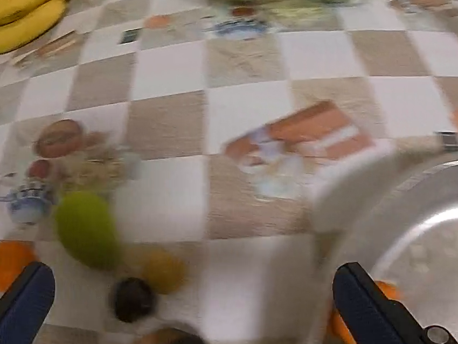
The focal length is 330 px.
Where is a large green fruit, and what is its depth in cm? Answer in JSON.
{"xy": [83, 217], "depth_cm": 19.0}
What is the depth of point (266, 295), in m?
0.175
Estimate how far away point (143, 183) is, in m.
0.230
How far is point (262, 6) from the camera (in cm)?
29.7
